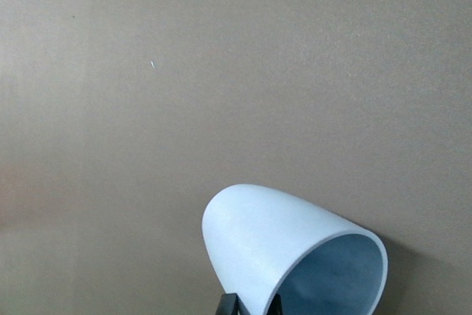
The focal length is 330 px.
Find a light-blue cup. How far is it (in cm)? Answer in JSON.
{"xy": [273, 242], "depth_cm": 14.6}
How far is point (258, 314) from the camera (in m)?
0.136
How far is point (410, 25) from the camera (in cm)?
18.4
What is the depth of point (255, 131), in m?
0.252
